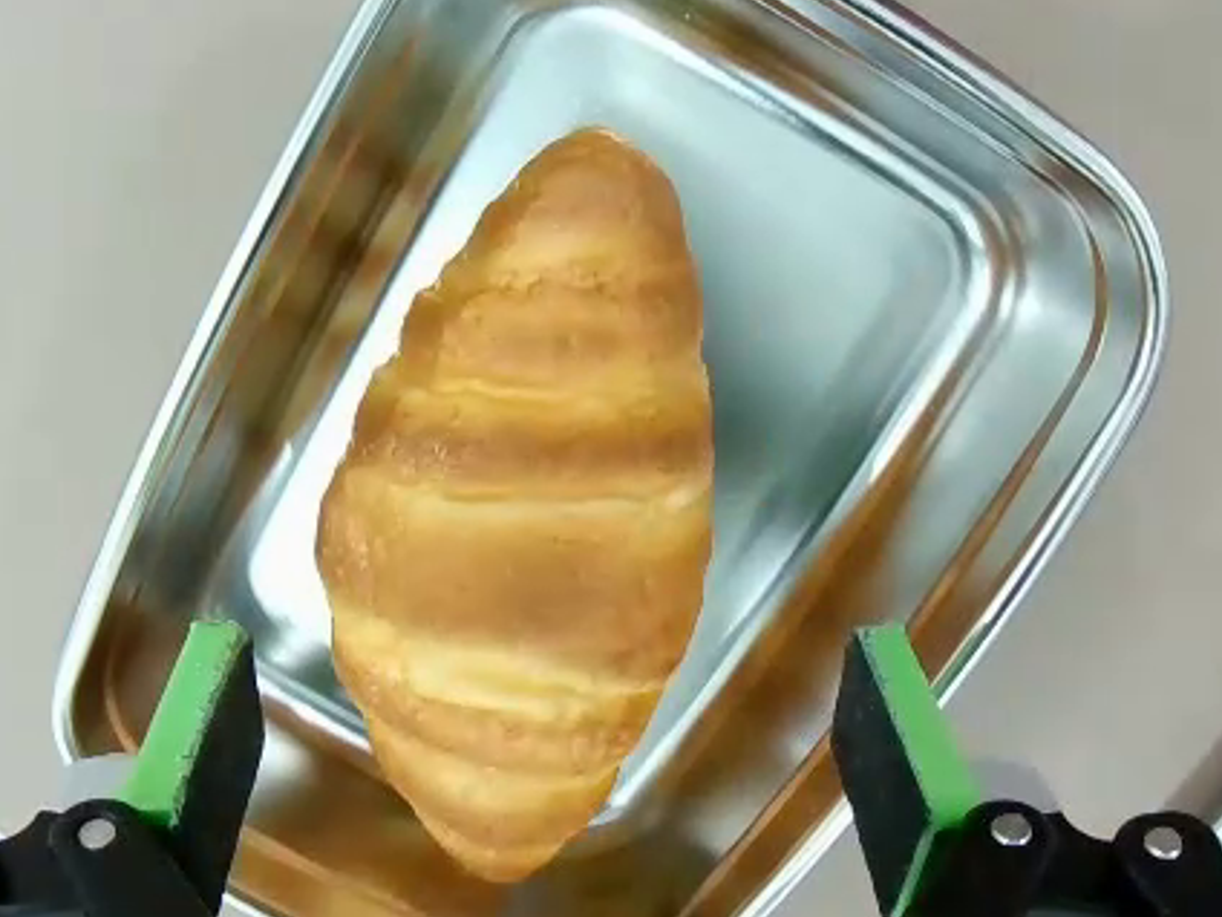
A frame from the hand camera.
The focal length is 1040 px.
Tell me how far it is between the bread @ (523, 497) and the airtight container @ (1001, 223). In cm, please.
9.9
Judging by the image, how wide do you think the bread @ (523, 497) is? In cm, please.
6.3
